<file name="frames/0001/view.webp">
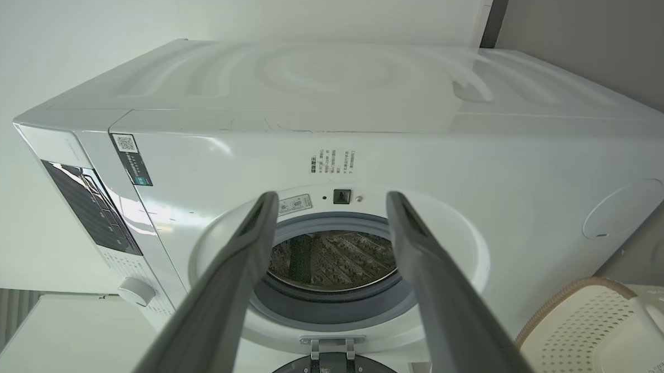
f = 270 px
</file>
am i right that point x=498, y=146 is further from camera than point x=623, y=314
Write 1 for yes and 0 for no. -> 0
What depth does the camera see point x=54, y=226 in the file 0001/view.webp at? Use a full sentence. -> Looking through the camera, point x=54, y=226 in the file 0001/view.webp is about 104.3 centimeters away.
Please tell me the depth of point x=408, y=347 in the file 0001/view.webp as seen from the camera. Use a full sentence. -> The camera sees point x=408, y=347 in the file 0001/view.webp at a depth of 60.1 centimeters.
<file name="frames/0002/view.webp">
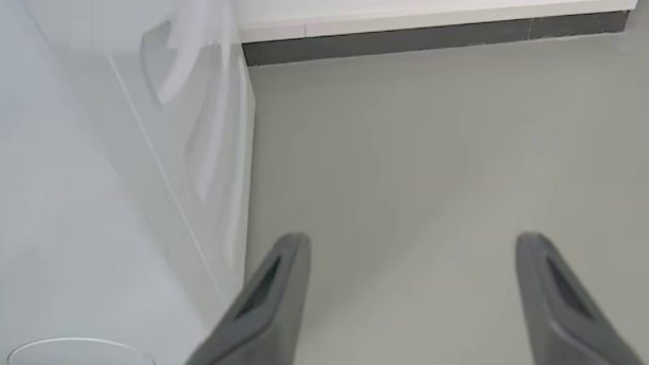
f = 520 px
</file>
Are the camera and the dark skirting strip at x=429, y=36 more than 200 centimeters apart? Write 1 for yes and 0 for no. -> 0
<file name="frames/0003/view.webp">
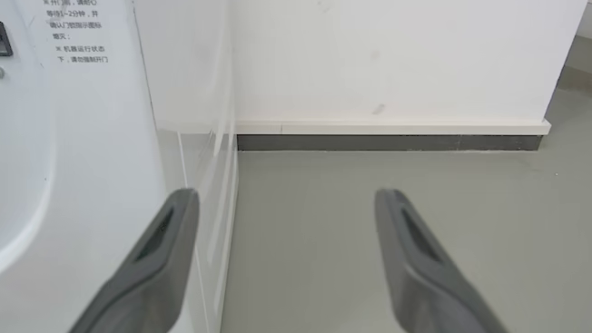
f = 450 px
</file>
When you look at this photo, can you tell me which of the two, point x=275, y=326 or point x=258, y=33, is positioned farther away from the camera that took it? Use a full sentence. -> Of point x=275, y=326 and point x=258, y=33, the more distant from the viewpoint is point x=258, y=33.
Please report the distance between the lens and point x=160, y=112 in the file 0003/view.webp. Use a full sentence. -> The picture puts point x=160, y=112 in the file 0003/view.webp at a depth of 31.0 centimeters.
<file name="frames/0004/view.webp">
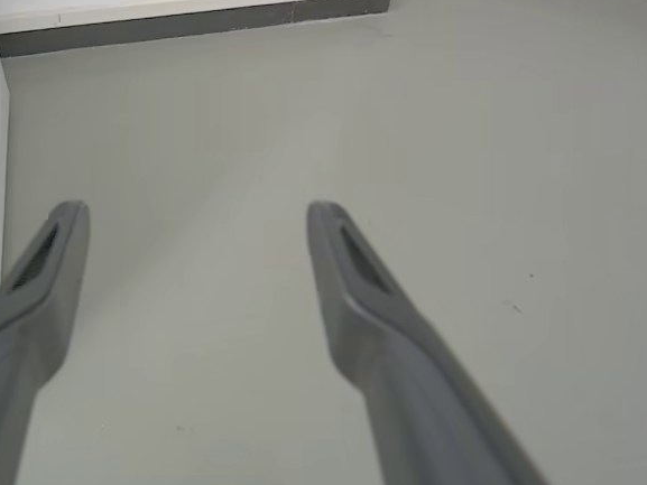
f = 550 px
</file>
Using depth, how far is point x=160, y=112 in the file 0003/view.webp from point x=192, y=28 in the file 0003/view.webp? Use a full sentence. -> distance from point x=160, y=112 in the file 0003/view.webp to point x=192, y=28 in the file 0003/view.webp is roughly 14.2 centimeters
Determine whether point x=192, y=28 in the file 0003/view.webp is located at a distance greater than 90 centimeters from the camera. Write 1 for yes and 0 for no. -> 0
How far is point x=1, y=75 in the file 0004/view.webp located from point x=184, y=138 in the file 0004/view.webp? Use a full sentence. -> The real-world distance between point x=1, y=75 in the file 0004/view.webp and point x=184, y=138 in the file 0004/view.webp is approximately 30.4 centimeters.
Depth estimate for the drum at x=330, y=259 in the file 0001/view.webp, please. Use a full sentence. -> The camera is separated from the drum at x=330, y=259 in the file 0001/view.webp by 73.6 centimeters.
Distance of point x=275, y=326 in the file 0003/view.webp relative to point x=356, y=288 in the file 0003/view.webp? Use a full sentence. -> Taking depth into account, point x=356, y=288 in the file 0003/view.webp and point x=275, y=326 in the file 0003/view.webp are 14.7 centimeters apart.
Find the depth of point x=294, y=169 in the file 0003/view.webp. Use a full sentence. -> From the lens, point x=294, y=169 in the file 0003/view.webp is about 98.0 centimeters away.
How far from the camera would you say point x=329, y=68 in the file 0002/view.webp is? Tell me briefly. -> Point x=329, y=68 in the file 0002/view.webp sits 93.5 centimeters from the camera.
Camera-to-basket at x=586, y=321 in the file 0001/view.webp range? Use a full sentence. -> Along the camera's viewing axis, the basket at x=586, y=321 in the file 0001/view.webp is 43.5 centimeters out.
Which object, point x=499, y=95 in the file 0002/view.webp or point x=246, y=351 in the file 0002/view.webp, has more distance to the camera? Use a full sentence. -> Looking at point x=499, y=95 in the file 0002/view.webp and point x=246, y=351 in the file 0002/view.webp, the one further back is point x=499, y=95 in the file 0002/view.webp.
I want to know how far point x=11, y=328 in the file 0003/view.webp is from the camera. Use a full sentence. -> Measured from the camera, point x=11, y=328 in the file 0003/view.webp is 42.5 centimeters away.
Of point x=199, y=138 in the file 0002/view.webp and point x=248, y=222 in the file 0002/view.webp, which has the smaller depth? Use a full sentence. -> Between point x=199, y=138 in the file 0002/view.webp and point x=248, y=222 in the file 0002/view.webp, the one more in the foreground is point x=199, y=138 in the file 0002/view.webp.
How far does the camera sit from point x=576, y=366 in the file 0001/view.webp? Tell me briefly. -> The depth of point x=576, y=366 in the file 0001/view.webp is 47.9 centimeters.
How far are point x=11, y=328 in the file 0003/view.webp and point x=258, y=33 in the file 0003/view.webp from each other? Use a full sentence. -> The segment joining point x=11, y=328 in the file 0003/view.webp and point x=258, y=33 in the file 0003/view.webp has a length of 65.0 centimeters.
